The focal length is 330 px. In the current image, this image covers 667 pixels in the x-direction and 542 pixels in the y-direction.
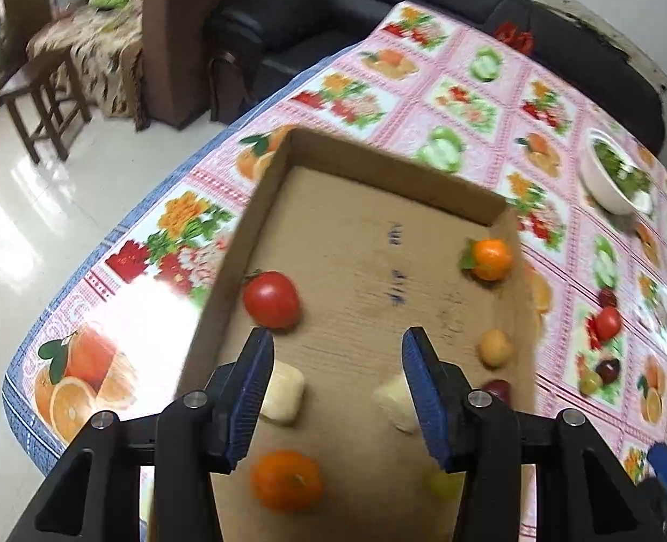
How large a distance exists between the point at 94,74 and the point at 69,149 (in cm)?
39.7

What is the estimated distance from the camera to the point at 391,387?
0.608 feet

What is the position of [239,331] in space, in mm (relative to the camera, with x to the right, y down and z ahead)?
(-58, 38, 198)

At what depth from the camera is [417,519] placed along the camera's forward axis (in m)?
0.16

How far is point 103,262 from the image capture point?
0.20m

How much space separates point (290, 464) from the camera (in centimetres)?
14.3

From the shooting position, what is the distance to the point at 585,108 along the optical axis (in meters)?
0.40

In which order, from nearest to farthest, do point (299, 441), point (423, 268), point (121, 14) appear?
point (299, 441)
point (423, 268)
point (121, 14)

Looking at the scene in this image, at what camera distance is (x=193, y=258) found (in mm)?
216

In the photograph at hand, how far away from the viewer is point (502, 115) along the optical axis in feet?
1.27

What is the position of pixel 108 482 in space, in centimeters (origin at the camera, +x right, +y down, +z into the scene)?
(-4.8, 4.6, 4.7)

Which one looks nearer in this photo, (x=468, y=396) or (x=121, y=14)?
(x=468, y=396)

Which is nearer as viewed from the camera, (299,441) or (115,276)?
(299,441)

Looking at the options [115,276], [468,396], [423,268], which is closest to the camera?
[468,396]

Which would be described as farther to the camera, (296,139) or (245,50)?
(245,50)

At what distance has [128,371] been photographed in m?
0.17

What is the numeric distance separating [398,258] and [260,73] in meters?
1.13

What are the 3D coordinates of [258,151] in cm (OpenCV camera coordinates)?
(-6.7, -10.4, 27.3)

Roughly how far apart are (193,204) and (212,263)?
0.182 ft

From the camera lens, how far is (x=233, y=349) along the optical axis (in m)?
0.19

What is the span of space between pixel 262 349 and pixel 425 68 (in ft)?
1.50

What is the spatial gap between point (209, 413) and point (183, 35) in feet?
4.44

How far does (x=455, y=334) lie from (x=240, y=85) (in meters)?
1.29
